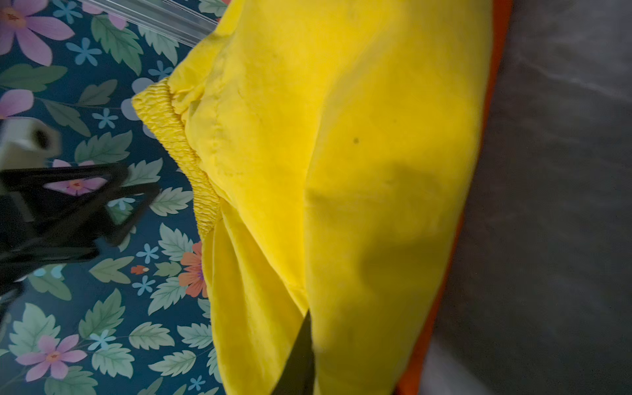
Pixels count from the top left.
What depth does the camera see the point at column 516, row 293 at (centimeters)? -> 7.8 centimeters
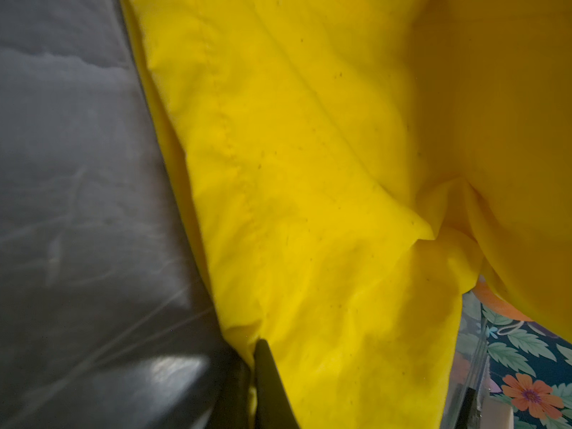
What depth does the camera see the point at column 216, row 153 at (centimeters)? -> 7.5 centimeters
